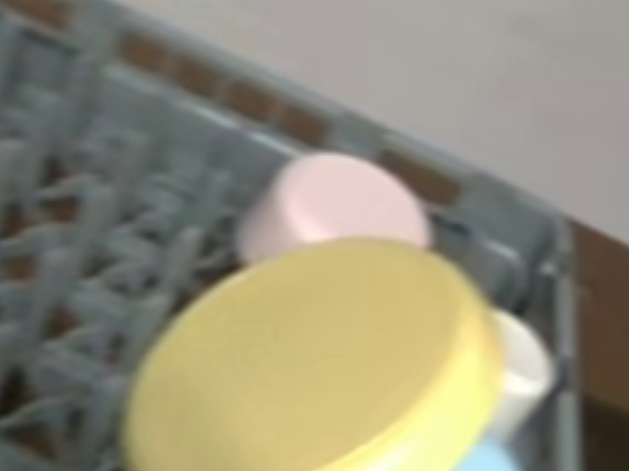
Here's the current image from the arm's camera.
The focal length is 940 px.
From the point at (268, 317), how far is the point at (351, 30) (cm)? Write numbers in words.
thirty-six centimetres
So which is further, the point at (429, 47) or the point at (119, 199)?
the point at (429, 47)
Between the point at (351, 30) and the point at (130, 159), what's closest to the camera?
the point at (130, 159)
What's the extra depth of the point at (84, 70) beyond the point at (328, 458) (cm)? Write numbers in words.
twenty-five centimetres
